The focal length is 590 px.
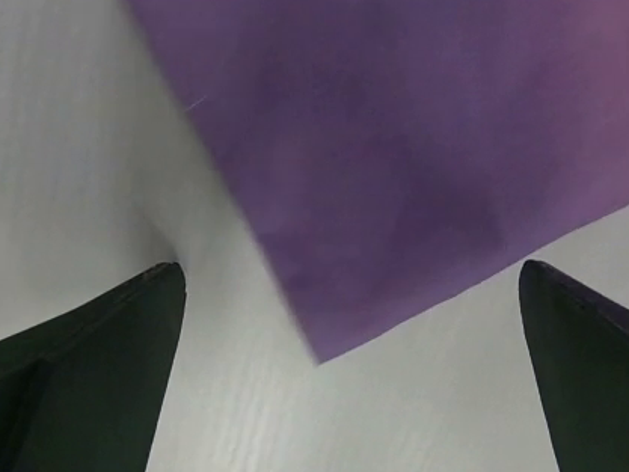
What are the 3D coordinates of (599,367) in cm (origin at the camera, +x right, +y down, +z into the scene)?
(4.8, 2.2, 9.8)

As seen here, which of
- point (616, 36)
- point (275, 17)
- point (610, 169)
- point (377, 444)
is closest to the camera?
point (275, 17)

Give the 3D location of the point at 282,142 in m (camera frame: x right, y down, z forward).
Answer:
(-0.007, -0.022, 0.140)

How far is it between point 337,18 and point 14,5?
6.5cm

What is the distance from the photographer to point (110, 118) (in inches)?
5.05

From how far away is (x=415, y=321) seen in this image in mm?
180

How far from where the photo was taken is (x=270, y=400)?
0.183 meters

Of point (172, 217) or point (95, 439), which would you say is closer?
point (95, 439)

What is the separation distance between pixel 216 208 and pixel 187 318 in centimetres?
3.4

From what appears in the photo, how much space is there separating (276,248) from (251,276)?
0.035 feet

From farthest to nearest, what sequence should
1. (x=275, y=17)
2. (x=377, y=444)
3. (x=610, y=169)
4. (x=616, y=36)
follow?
1. (x=377, y=444)
2. (x=610, y=169)
3. (x=616, y=36)
4. (x=275, y=17)

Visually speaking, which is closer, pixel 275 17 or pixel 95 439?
pixel 95 439

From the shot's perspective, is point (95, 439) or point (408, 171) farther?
point (408, 171)

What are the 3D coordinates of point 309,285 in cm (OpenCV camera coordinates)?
(-0.1, 1.3, 16.3)

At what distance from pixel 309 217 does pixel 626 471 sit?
0.089m

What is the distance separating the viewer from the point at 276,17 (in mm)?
125

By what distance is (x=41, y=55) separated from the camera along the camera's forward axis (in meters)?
0.119

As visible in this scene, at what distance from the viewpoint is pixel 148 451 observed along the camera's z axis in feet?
0.423

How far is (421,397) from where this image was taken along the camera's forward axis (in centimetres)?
19.9

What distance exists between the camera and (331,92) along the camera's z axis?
0.445ft

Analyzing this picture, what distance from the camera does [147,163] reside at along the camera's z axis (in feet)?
0.443

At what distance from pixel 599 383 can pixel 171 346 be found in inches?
3.67

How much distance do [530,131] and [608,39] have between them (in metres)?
0.031
